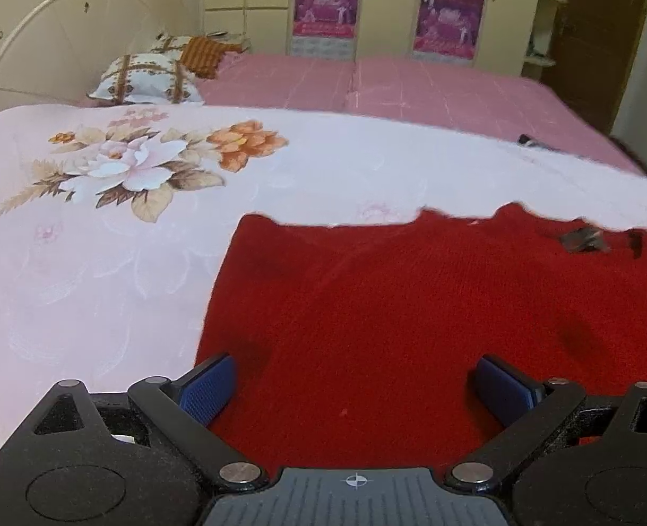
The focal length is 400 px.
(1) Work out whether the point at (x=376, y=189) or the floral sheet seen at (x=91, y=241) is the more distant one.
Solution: The point at (x=376, y=189).
